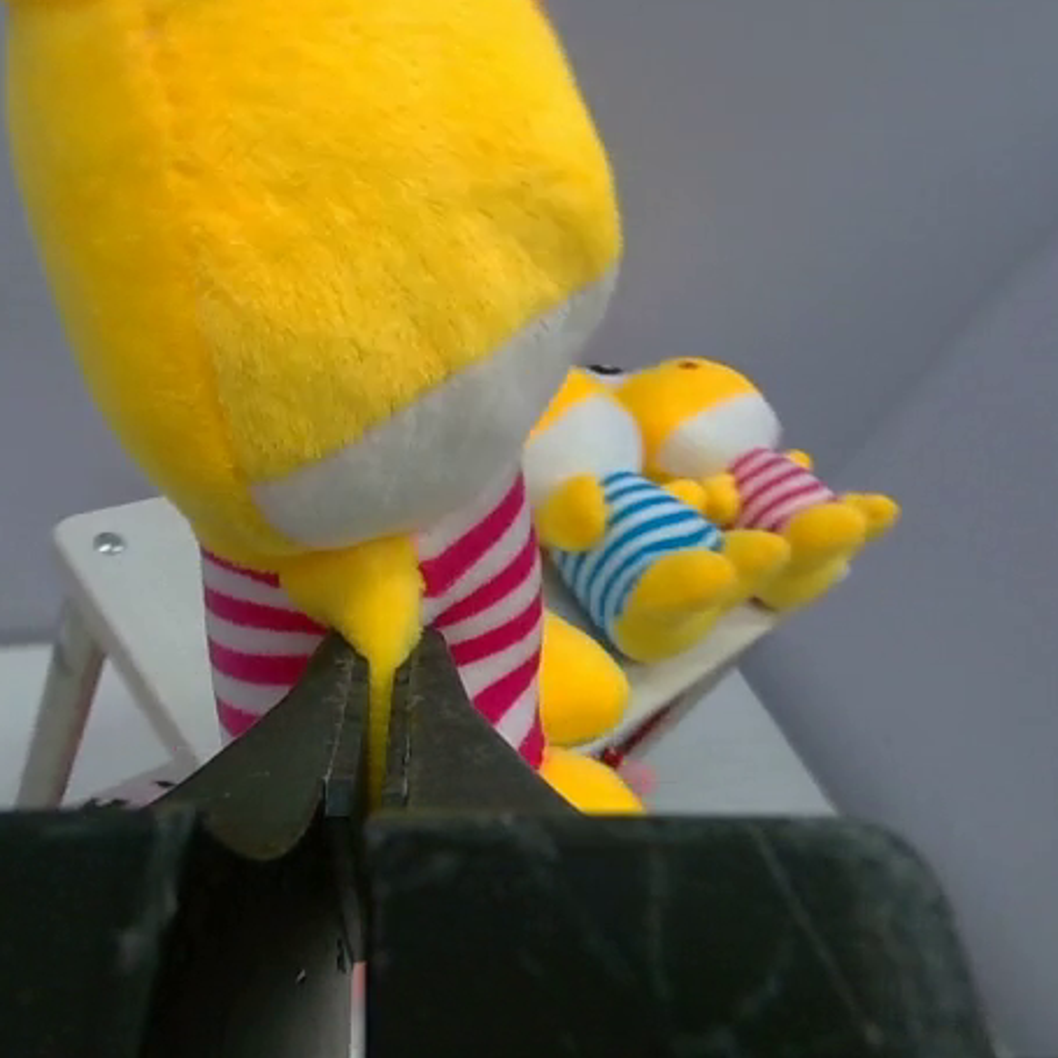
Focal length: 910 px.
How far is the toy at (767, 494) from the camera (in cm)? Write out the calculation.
Actual span ≈ 17.1 cm
Endpoints: (640, 372), (845, 568)
Span in the image = √((845 − 640)² + (568 − 372)²) = 284 px
Depth = focal length × actual span / span in the image = 910 × 17.1 / 284 = 54.8 cm
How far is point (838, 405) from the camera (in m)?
0.937
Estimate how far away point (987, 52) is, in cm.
65.4
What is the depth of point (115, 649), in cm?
35.6
